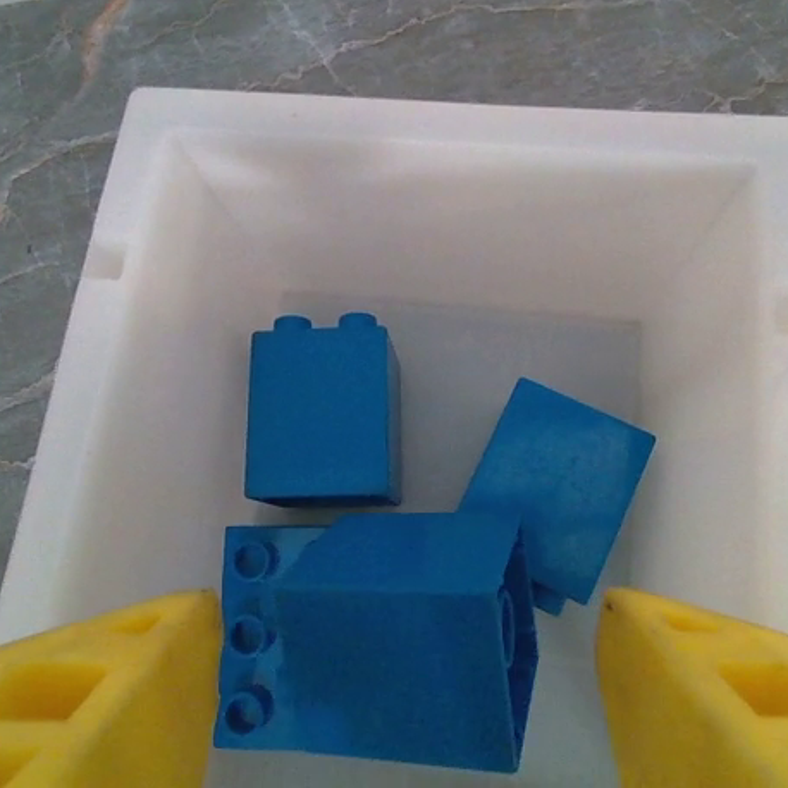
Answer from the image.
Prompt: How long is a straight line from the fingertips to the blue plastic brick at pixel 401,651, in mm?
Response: 17 mm

